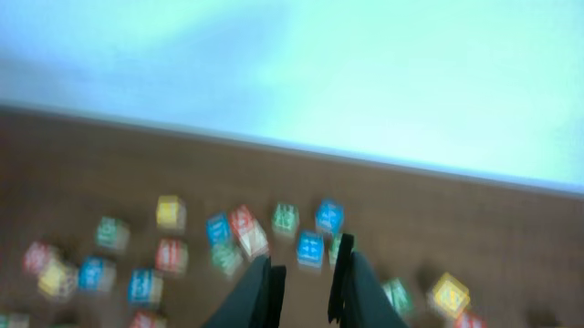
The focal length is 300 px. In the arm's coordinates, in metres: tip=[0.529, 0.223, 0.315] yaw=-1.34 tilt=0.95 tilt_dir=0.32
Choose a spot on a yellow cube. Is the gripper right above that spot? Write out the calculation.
Yellow cube: at (449, 297)
Spot straight below the gripper: (322, 314)
Gap right in the image ≈ 0.148 m
Gap up in the image ≈ 0.015 m
Image right, in the arm's axes = (cos(yaw), sin(yaw)) = (cos(-1.34), sin(-1.34)) = (0.229, -0.973)
Image up, in the arm's axes = (-sin(yaw), cos(yaw)) = (0.973, 0.229)
Move = gap right × image right + gap up × image up = 0.148 × (0.229, -0.973) + 0.015 × (0.973, 0.229) = (0.048, -0.141) m
Goal = tip + move = (0.529, 0.223) + (0.048, -0.141) = (0.577, 0.082) m
Length of the move = √(0.048² + (-0.141)²) = 0.149 m
Lined up (within 0.02 m)? 0.149 ≥ 0.02, so no
